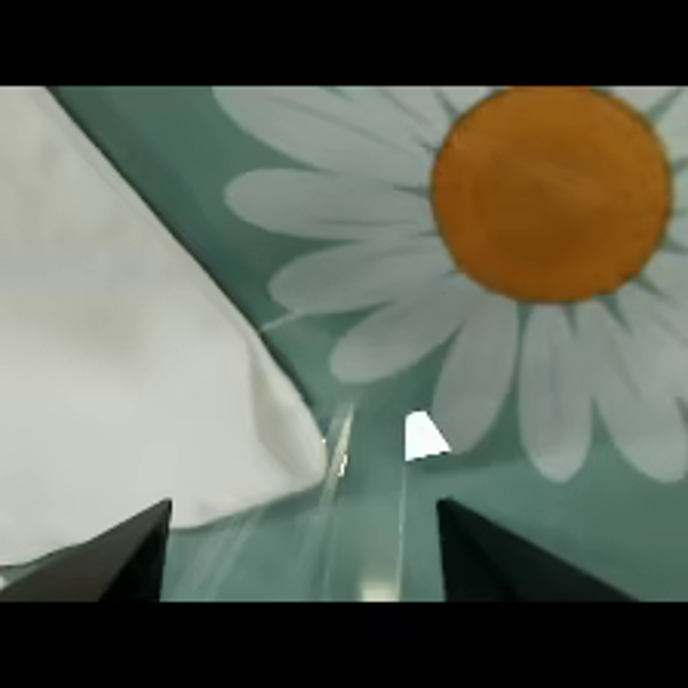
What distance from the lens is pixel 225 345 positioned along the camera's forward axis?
7.91 inches

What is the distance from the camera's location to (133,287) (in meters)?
0.20

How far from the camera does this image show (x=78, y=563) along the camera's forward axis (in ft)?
0.49

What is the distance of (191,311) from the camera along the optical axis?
0.20 meters

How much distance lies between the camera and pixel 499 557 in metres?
0.15

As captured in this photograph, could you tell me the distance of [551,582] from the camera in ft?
0.46

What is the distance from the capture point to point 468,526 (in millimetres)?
174

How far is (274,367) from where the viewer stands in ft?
0.66
